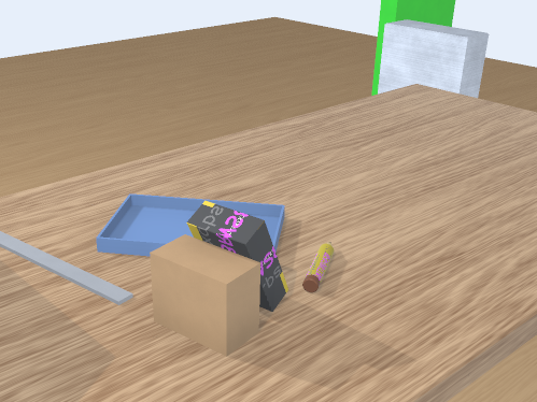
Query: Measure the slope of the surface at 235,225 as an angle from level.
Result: 26°
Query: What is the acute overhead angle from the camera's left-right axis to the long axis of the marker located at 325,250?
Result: 74°
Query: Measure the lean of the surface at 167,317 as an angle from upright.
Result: 0°
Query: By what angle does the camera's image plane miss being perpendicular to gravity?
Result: 66°
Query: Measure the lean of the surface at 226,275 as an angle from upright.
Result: 89°
